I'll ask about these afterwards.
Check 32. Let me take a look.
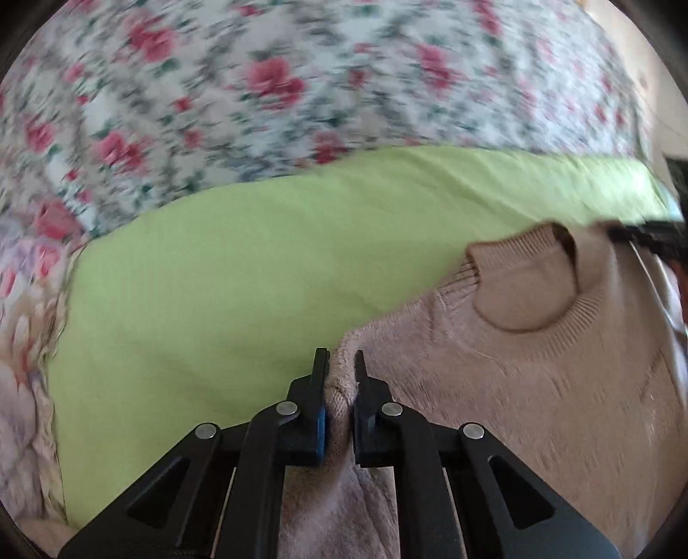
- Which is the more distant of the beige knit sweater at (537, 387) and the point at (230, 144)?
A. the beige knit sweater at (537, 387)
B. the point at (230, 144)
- B
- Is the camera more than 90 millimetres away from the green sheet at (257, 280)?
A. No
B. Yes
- B
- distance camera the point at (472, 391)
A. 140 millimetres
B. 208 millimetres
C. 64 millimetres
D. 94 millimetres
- A
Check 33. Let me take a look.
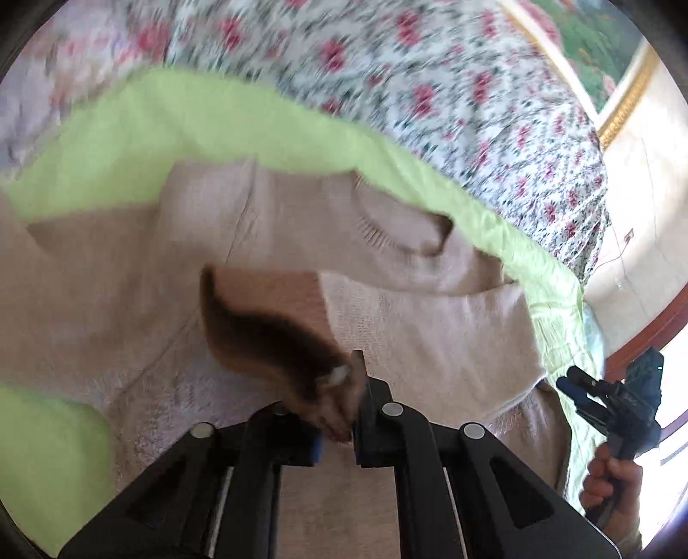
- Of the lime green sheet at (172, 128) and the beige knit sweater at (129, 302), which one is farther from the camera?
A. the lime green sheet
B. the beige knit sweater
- A
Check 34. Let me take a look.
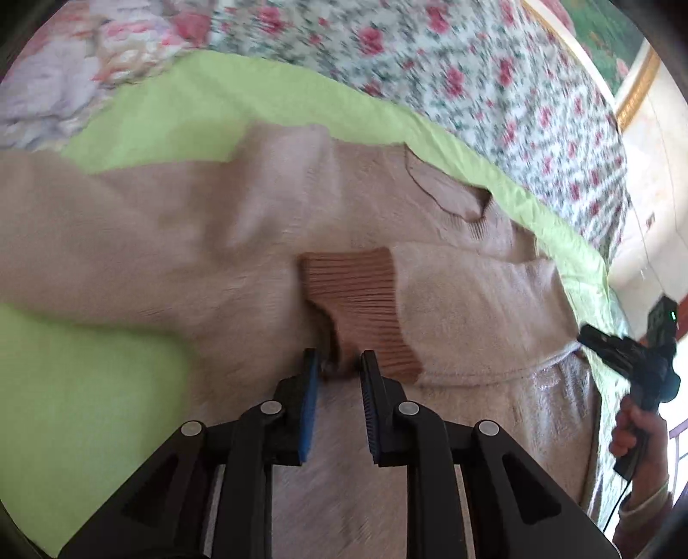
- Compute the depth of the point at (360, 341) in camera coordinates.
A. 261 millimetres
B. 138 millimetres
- B
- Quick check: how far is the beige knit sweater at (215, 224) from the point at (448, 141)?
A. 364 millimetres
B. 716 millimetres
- A
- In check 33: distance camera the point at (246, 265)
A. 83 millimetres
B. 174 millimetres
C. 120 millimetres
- B
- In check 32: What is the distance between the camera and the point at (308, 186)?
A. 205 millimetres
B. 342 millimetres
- A
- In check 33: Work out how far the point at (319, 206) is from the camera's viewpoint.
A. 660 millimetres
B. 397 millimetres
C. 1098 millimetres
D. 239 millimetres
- D
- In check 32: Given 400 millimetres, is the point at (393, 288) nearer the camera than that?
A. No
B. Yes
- B
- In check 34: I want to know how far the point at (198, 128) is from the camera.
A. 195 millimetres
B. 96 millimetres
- A
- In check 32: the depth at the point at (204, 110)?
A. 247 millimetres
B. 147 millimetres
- B
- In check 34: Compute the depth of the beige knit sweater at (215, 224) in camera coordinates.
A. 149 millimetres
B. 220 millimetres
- A
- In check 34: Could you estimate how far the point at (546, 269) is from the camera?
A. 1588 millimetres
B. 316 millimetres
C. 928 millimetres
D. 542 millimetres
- B
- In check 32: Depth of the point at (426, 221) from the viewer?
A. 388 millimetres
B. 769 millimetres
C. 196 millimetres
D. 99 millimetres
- C
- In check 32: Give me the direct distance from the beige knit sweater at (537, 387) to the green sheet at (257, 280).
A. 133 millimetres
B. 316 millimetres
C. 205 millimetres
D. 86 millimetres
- C
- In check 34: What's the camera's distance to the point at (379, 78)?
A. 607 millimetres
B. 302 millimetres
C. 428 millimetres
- B
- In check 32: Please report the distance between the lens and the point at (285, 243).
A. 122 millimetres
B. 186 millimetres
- B
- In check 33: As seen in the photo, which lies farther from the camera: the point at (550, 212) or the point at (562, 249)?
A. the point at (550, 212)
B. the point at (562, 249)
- B
